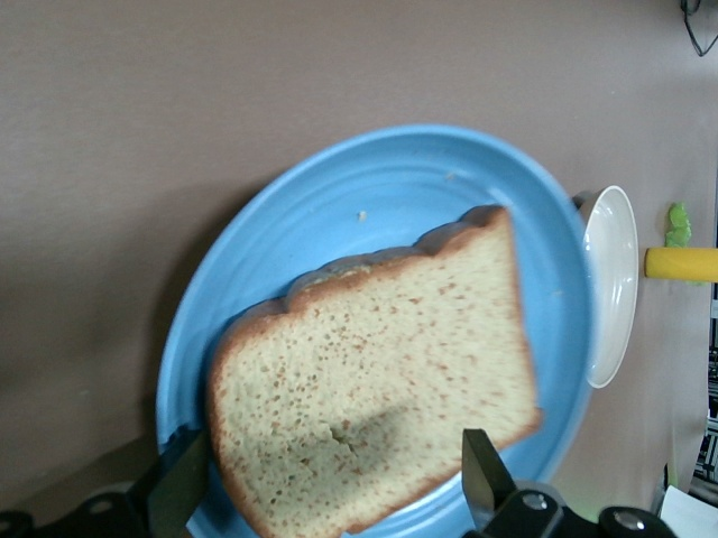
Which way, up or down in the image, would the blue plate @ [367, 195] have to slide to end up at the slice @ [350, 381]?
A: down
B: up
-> A
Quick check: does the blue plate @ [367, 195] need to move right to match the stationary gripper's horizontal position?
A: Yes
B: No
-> B
